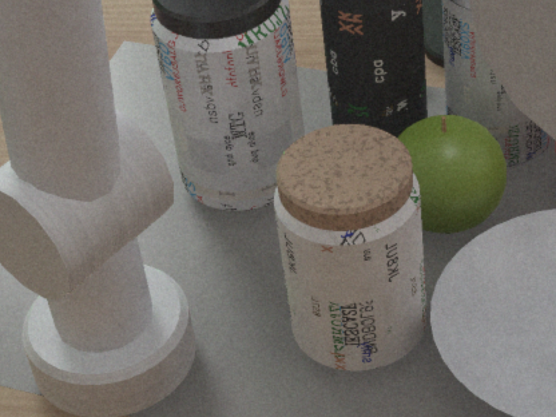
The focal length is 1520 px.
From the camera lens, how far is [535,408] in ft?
2.532

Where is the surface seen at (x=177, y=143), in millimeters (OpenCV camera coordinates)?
(-61, -39, 912)

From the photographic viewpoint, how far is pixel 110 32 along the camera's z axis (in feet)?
3.542

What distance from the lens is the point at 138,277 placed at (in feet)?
2.597

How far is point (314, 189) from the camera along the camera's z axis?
2.471 ft

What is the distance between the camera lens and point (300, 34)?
41.51 inches

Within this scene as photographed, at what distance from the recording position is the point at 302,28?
1059 millimetres

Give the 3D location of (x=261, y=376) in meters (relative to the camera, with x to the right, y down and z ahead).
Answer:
(-0.009, 0.091, 0.826)

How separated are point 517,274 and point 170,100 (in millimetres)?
224

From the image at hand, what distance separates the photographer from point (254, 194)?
0.910 meters

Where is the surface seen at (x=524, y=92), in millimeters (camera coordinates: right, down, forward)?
(58, -27, 357)

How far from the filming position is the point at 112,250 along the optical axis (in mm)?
753

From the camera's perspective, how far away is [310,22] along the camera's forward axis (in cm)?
106.3

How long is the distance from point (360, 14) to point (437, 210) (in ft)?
0.395
